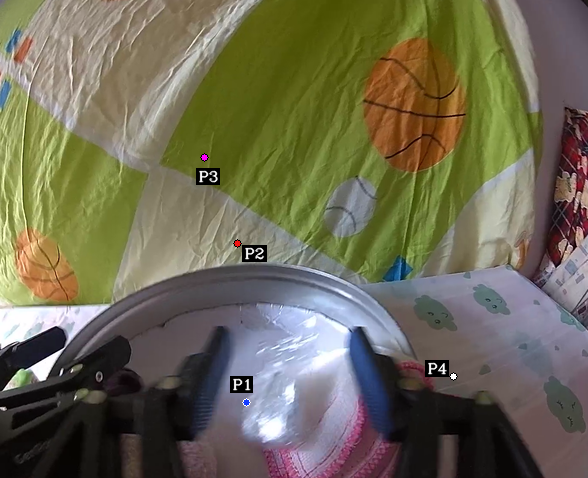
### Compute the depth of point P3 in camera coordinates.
about 10.3 inches

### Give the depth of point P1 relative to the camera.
about 6.7 inches

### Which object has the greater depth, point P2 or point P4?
point P2

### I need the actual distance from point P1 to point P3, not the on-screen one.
about 9.4 inches

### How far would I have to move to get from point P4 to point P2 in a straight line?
about 10.7 inches

